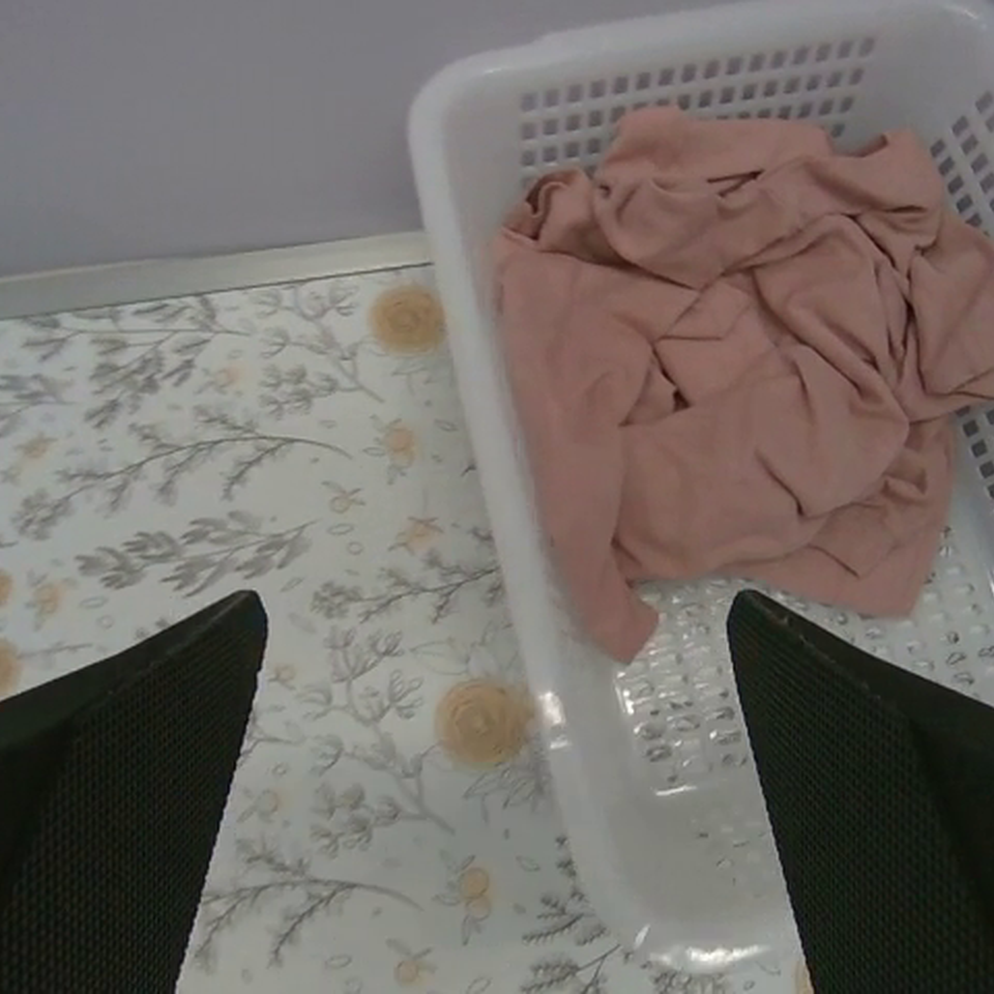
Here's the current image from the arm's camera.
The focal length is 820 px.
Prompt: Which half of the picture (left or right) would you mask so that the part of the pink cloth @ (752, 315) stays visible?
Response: left

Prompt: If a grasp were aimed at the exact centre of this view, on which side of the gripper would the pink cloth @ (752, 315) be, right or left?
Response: right

